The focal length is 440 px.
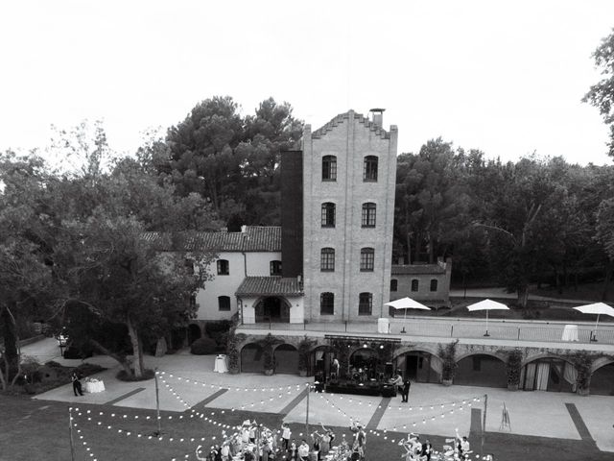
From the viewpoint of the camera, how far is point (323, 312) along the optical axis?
111 feet

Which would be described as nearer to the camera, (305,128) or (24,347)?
(305,128)

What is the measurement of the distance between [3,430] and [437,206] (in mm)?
43393

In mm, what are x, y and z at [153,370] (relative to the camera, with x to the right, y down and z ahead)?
(-11299, 10243, 32281)

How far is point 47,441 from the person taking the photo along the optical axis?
21.6 m

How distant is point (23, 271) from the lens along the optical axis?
25.5m

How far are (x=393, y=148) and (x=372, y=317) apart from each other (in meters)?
12.7

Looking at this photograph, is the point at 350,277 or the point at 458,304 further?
the point at 458,304

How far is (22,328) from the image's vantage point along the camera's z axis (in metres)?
32.0

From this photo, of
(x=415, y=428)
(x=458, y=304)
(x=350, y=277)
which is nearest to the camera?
(x=415, y=428)

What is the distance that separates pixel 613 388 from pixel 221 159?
40900 millimetres

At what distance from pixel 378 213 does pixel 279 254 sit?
9619 mm

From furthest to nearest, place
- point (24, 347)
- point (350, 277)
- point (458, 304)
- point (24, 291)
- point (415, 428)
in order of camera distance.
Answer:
point (458, 304) → point (24, 347) → point (350, 277) → point (24, 291) → point (415, 428)

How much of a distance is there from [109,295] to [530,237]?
37.3 m

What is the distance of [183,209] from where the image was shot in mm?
29750

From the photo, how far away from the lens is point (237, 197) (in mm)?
54219

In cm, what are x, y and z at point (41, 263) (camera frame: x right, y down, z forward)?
(-1590, 198, 2638)

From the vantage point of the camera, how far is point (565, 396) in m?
27.3

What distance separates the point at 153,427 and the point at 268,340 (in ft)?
31.4

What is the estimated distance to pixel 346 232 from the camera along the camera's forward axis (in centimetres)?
3269

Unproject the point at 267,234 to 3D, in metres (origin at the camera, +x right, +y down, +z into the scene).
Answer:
(-3.51, 0.38, 38.75)

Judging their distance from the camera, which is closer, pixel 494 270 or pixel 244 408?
pixel 244 408

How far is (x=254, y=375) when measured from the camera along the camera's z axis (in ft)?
102
